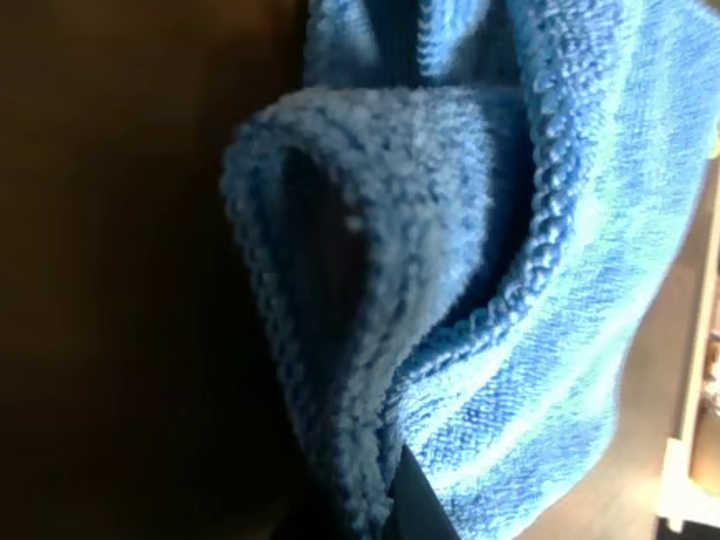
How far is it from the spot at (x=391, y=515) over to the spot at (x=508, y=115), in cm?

7.1 cm

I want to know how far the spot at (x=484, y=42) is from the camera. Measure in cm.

11.9 cm

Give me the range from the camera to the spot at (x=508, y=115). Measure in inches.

3.9 in

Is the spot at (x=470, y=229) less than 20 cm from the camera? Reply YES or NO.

YES

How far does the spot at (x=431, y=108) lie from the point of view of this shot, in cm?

8.8 cm

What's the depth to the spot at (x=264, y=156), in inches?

3.0 in

